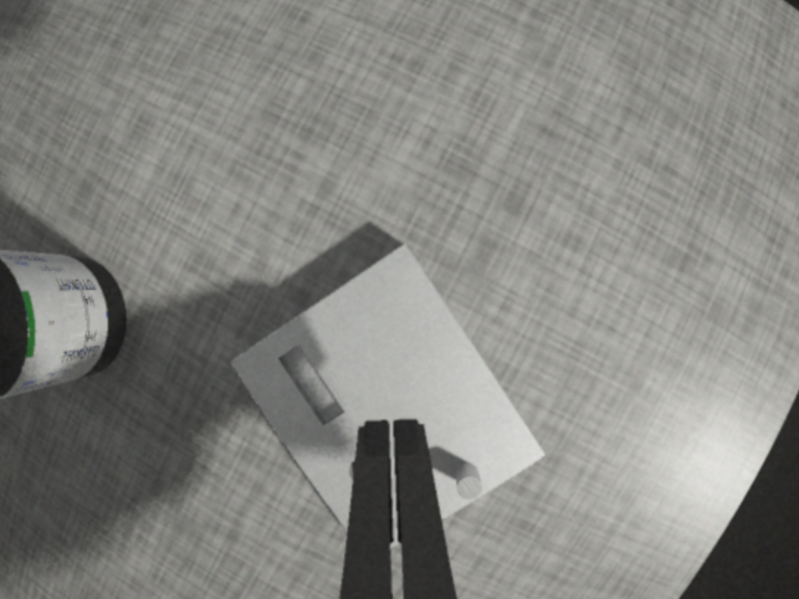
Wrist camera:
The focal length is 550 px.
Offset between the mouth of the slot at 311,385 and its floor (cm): 0.6
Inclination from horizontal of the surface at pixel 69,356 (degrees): 90
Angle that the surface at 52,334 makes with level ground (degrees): 90
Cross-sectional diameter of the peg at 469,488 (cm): 0.8
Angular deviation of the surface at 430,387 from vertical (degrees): 90
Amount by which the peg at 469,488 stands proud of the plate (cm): 1.4
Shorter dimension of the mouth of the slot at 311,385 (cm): 0.9
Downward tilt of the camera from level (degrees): 86
